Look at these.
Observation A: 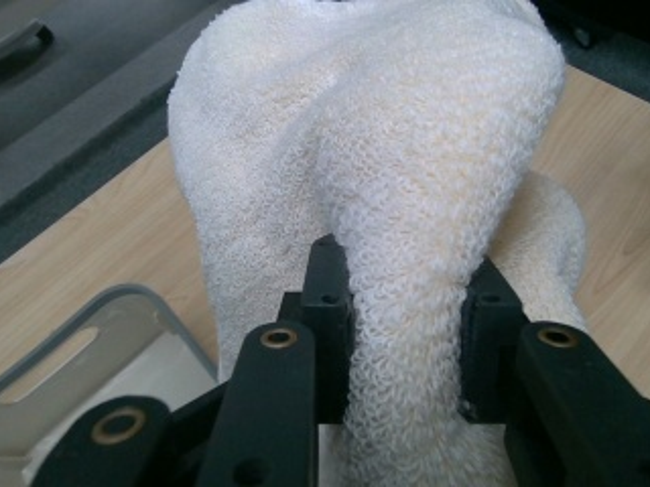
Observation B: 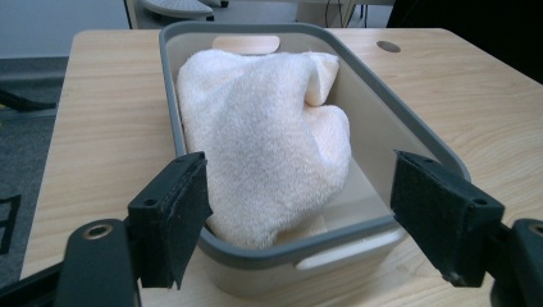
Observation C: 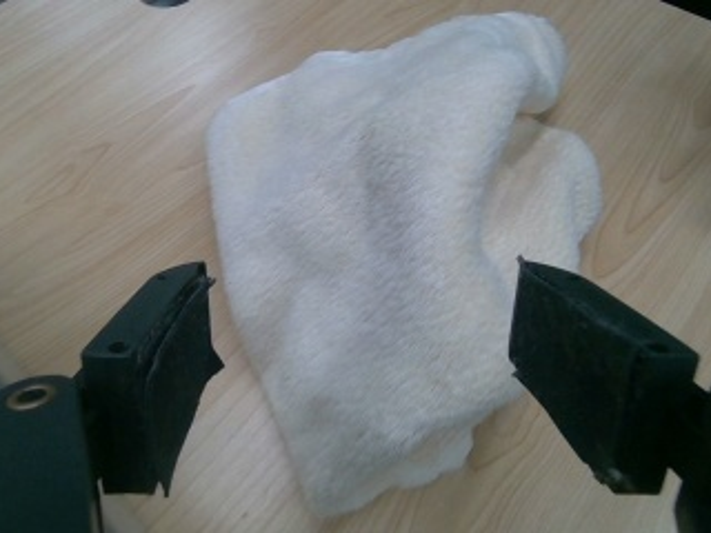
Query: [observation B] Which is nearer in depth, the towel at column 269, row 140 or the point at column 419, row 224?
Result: point at column 419, row 224
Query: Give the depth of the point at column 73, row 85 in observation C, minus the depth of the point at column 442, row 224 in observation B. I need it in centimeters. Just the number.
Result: 23.9
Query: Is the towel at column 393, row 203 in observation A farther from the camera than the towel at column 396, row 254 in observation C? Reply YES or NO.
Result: NO
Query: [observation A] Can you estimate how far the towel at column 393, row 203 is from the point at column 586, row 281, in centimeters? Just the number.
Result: 36.3
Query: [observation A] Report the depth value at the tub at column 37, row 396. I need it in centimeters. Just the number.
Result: 35.5
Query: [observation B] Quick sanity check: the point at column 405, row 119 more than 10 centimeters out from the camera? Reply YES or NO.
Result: YES
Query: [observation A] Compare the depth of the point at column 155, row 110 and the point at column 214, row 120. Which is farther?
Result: point at column 155, row 110
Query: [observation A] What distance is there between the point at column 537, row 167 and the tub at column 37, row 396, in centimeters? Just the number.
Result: 49.2
